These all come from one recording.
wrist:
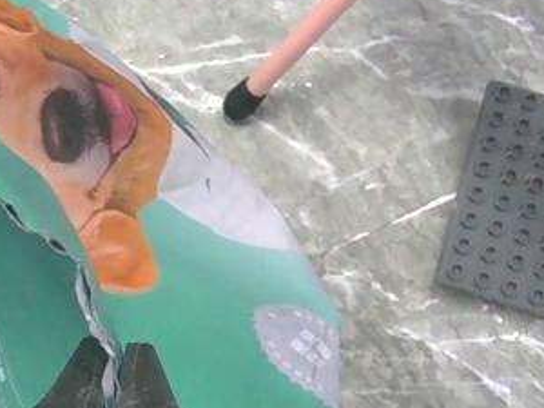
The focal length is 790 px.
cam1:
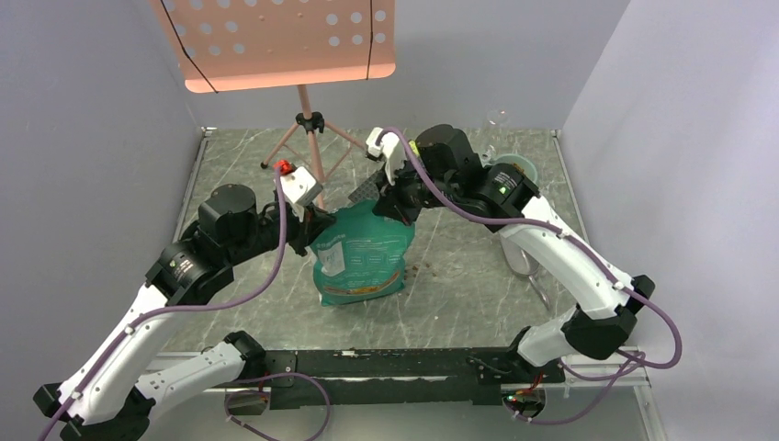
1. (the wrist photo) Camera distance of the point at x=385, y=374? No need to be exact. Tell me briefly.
That's 0.48 m.
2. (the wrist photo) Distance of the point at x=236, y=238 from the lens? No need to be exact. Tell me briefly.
It's about 0.25 m away.
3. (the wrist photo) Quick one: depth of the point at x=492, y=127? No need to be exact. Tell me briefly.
About 0.50 m from the camera.
